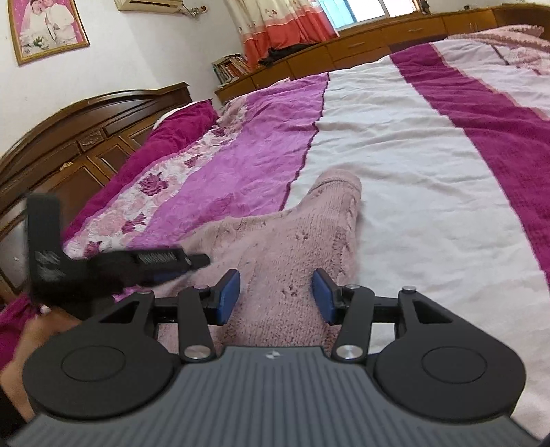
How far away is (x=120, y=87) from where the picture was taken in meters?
1.339

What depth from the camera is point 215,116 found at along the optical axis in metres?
1.350

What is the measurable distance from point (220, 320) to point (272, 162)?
0.497 m

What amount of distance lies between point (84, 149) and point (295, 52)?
1948 mm

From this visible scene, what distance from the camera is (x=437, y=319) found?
6.7 centimetres

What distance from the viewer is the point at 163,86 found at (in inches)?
68.25

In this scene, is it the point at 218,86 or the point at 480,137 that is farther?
the point at 218,86

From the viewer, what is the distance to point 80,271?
5.46 inches

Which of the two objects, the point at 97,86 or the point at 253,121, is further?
the point at 97,86

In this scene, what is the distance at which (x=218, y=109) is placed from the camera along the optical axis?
2.399 metres

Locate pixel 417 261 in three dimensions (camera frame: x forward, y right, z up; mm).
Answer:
(178, 113, -37)

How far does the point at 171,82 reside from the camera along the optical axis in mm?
1825

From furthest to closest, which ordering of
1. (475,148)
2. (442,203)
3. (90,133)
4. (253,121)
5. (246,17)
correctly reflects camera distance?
(246,17) > (90,133) > (253,121) > (475,148) > (442,203)

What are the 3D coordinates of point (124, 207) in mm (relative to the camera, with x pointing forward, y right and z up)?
(735, -488, 24)

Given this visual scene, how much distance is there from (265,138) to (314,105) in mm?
201

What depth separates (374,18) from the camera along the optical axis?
1.955 m

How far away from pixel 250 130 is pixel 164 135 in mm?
464

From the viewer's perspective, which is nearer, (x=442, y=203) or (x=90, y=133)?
(x=442, y=203)

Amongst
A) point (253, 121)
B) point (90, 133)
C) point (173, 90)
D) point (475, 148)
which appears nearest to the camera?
point (475, 148)

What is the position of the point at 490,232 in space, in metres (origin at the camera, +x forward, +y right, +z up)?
(0.161, 0.185, -0.015)

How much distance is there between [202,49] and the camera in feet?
7.588

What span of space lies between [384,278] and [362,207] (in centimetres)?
11.5

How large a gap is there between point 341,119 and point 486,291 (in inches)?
21.15
